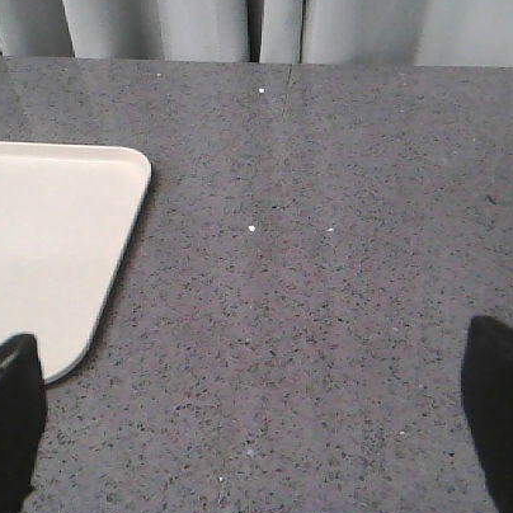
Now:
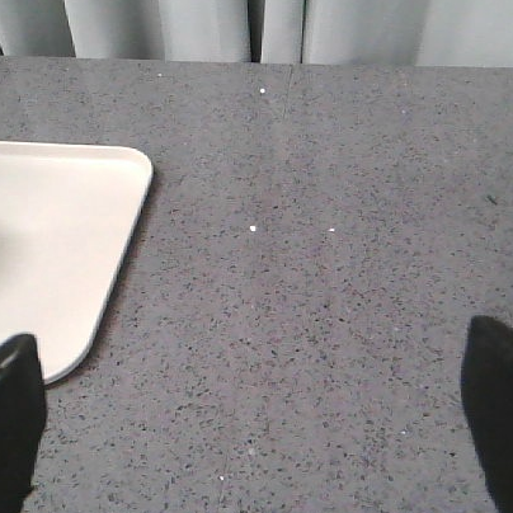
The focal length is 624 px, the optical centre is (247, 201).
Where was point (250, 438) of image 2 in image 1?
[249, 439]
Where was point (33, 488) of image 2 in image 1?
[32, 488]
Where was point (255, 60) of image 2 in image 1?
[254, 60]
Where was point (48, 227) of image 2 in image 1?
[47, 228]
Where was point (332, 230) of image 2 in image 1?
[331, 230]
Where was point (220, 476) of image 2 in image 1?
[218, 477]
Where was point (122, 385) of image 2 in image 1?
[121, 385]
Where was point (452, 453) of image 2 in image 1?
[451, 453]
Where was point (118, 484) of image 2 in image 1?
[117, 484]
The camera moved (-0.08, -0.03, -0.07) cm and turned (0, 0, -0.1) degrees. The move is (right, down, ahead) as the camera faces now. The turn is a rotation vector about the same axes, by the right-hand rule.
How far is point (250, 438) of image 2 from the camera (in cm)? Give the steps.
In image 1: (249, 439)
Lens distortion: small
Corrected for the turn = (249, 439) rotated by (0, 0, 0.1) degrees = (249, 439)
Shift in x = 249 - 250 = -1 px, too small to triangulate
Estimated depth ≈ 34.3 cm
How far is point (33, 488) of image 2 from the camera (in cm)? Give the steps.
In image 1: (32, 488)
Lens distortion: small
Corrected for the turn = (32, 488) rotated by (0, 0, 0.1) degrees = (31, 488)
Shift in x = 31 - 33 = -2 px, too small to triangulate
Estimated depth ≈ 33.1 cm
